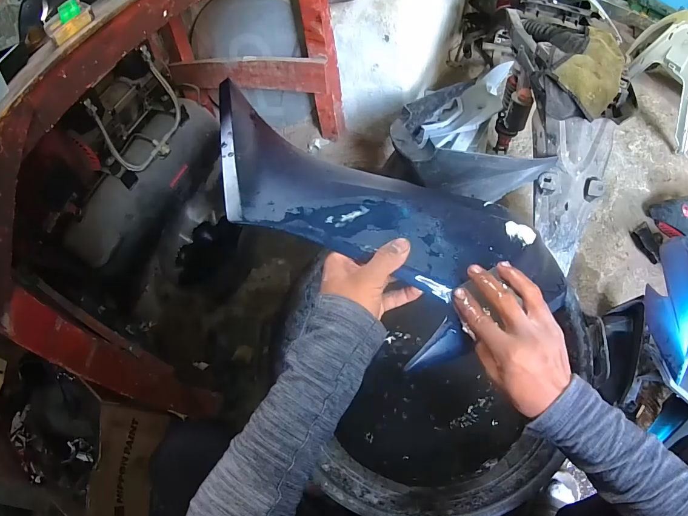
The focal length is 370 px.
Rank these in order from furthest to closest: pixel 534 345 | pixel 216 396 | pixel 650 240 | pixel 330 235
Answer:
1. pixel 650 240
2. pixel 216 396
3. pixel 330 235
4. pixel 534 345

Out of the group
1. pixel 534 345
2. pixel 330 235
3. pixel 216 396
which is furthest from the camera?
pixel 216 396

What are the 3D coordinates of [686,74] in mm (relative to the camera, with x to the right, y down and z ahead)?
(1068, -644, 714)

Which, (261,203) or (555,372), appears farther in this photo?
(261,203)

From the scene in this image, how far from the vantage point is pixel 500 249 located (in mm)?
384

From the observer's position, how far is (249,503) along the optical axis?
238mm

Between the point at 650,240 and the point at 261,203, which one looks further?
the point at 650,240

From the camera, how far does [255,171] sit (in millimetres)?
377

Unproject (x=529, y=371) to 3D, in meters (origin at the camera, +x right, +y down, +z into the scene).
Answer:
(0.153, 0.096, 0.276)

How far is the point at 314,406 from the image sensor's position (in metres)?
0.28

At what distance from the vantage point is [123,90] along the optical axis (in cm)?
62.0

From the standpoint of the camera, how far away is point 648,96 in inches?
41.16

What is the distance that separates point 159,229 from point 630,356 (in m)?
1.11

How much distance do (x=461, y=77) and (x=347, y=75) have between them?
54.7 cm

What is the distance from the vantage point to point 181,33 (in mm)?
876

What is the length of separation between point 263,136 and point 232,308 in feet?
1.61

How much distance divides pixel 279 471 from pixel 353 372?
0.356 feet

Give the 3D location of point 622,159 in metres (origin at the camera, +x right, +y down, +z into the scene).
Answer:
(0.859, -0.330, 0.907)

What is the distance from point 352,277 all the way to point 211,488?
0.715 feet

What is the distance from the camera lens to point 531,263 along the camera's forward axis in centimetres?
40.9

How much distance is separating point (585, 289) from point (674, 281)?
0.23m

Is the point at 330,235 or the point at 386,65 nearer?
the point at 330,235

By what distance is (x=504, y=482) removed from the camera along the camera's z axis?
423mm
